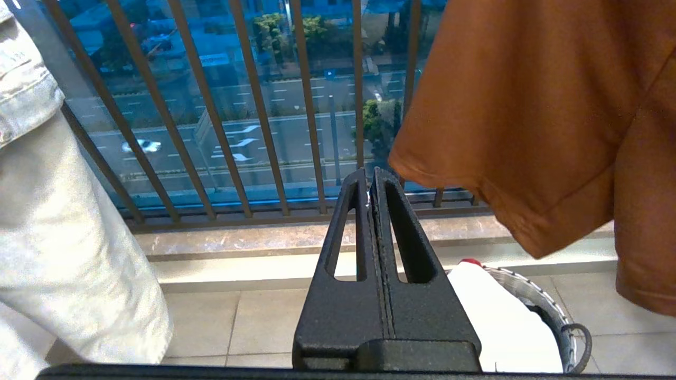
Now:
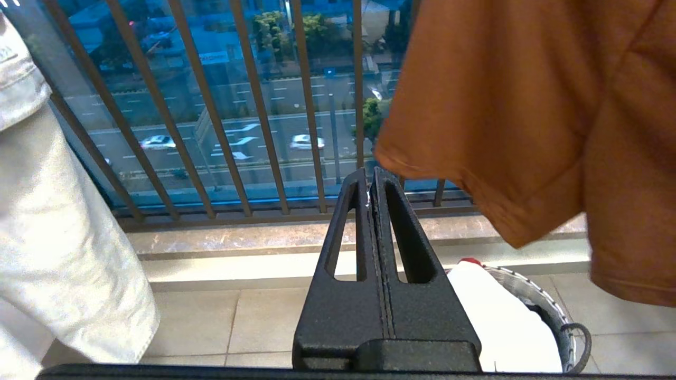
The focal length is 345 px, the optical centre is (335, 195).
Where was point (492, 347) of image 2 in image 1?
[492, 347]
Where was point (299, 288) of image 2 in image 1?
[300, 289]
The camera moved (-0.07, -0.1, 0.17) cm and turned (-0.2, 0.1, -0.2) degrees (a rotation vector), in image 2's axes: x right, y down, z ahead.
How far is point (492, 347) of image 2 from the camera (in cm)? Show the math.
Match in image 1: (492, 347)
Lens distortion: small
Without the rotation = (492, 347) rotated by (0.2, -0.1, 0.2) degrees = (491, 346)
Disparity in x = 491 - 492 = -1 px, too small to triangulate
Estimated depth ~ 78.4 cm
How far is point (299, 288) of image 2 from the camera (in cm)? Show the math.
Match in image 1: (300, 289)
Lens distortion: small
Without the rotation = (300, 289) rotated by (0.2, -0.1, 0.2) degrees = (299, 288)
Disparity in x = 299 - 299 = 0 px, too small to triangulate
Estimated depth ~ 118.3 cm
